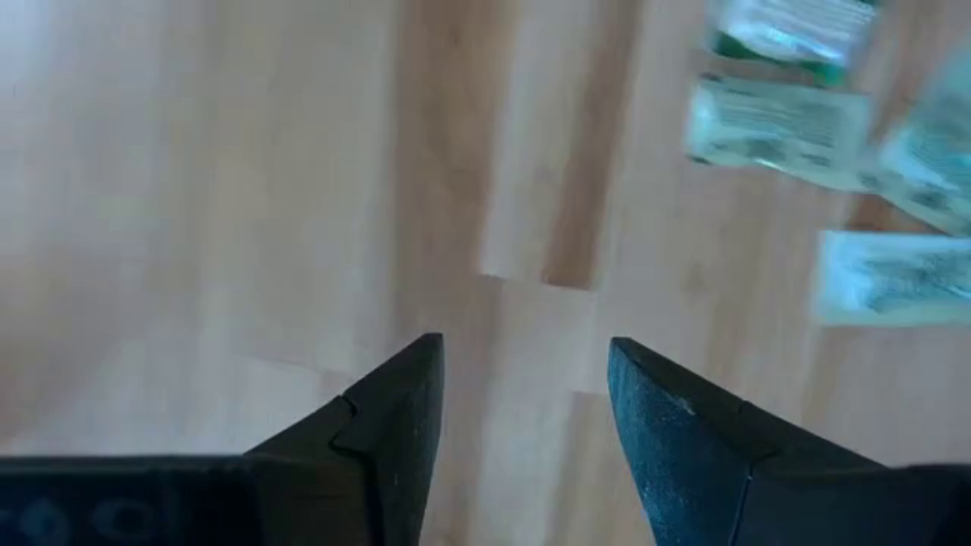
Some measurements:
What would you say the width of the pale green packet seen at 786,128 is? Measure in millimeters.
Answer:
29mm.
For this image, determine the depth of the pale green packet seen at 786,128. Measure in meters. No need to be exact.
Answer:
0.18m.
